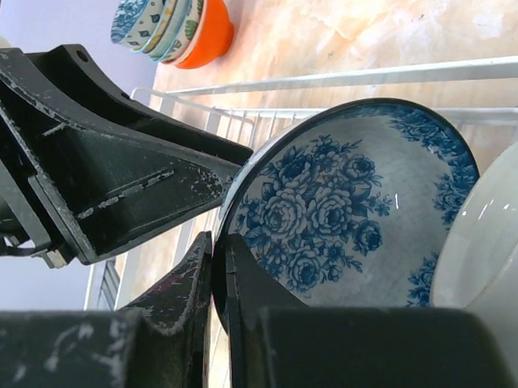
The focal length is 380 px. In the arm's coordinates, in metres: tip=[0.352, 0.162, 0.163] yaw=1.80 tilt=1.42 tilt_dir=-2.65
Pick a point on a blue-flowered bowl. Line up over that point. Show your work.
Blue-flowered bowl: at (343, 207)
Where the gripper would land: (267, 245)
Gap right in the image ≈ 0.016 m
Gap up in the image ≈ 0.018 m
Image right, in the arm's axes = (cos(yaw), sin(yaw)) = (cos(1.80), sin(1.80)) = (-0.227, 0.974)
Image up, in the arm's axes = (-sin(yaw), cos(yaw)) = (-0.974, -0.227)
Move = gap right · image right + gap up · image up = 0.016 · (-0.227, 0.974) + 0.018 · (-0.974, -0.227) = (-0.021, 0.011) m
Target = tip + move = (0.352, 0.162) + (-0.021, 0.011) = (0.331, 0.173) m
Length of the move = √((-0.021)² + 0.011²) = 0.024 m
Lined up already (within 0.02 m)? 0.024 ≥ 0.02, so no
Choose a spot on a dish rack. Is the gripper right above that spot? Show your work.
Dish rack: at (488, 129)
Where the gripper would land: (267, 245)
Gap right in the image ≈ 0.048 m
Gap up in the image ≈ 0.071 m
Image right, in the arm's axes = (cos(yaw), sin(yaw)) = (cos(1.80), sin(1.80)) = (-0.227, 0.974)
Image up, in the arm's axes = (-sin(yaw), cos(yaw)) = (-0.974, -0.227)
Move = gap right · image right + gap up · image up = 0.048 · (-0.227, 0.974) + 0.071 · (-0.974, -0.227) = (-0.080, 0.031) m
Target = tip + move = (0.352, 0.162) + (-0.080, 0.031) = (0.272, 0.193) m
Length of the move = √((-0.080)² + 0.031²) = 0.086 m
Lined up (within 0.02 m)? 0.086 ≥ 0.02, so no
